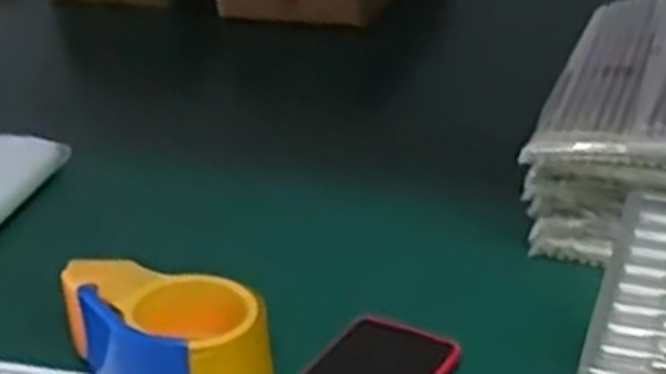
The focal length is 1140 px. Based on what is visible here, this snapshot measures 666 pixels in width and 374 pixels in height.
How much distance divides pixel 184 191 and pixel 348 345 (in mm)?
550

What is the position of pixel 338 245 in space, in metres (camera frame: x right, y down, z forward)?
(0.005, 0.057, 1.109)

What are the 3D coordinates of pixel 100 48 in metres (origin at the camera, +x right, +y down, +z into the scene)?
(-0.254, -0.152, 1.273)

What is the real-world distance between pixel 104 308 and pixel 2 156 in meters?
0.273

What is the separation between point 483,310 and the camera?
99.5 centimetres

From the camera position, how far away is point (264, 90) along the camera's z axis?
1.198 m

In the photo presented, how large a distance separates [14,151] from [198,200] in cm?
30.9

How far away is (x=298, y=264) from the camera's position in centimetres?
111.3

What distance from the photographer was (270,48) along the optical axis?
118.6cm

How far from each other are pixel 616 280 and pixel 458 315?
0.466 m

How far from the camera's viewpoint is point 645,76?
786 millimetres

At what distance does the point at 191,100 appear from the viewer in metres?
1.247

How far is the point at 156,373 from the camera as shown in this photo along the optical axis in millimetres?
666

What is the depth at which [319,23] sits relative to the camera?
1140mm

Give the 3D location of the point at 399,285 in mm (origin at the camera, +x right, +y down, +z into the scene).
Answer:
(62, 91, 1053)

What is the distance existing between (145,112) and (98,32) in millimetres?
102

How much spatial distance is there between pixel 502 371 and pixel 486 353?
0.127ft

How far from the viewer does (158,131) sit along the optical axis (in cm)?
126.2
